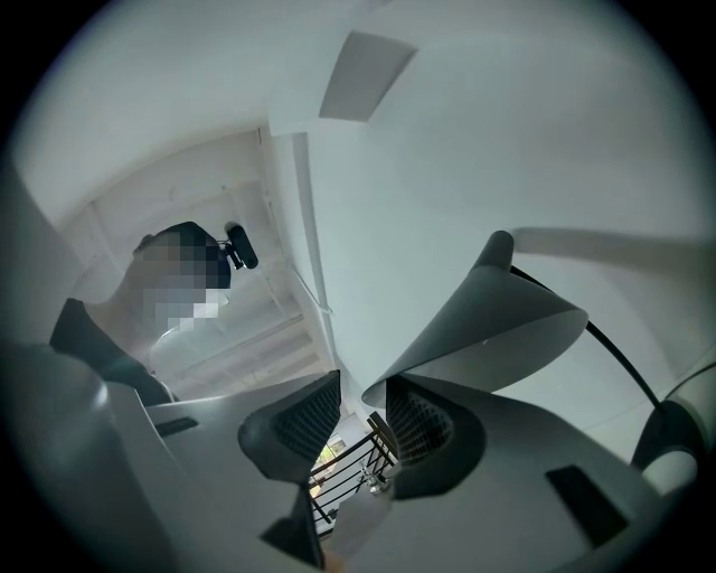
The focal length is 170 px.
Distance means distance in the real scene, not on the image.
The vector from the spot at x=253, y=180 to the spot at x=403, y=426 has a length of 1.90 m.
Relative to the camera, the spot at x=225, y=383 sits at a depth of 2.49 m.
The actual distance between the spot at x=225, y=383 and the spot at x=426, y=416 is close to 4.08 m.
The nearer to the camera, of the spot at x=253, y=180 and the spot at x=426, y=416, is the spot at x=426, y=416.
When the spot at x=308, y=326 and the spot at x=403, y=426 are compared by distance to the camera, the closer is the spot at x=403, y=426.
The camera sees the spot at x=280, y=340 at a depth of 2.99 m.
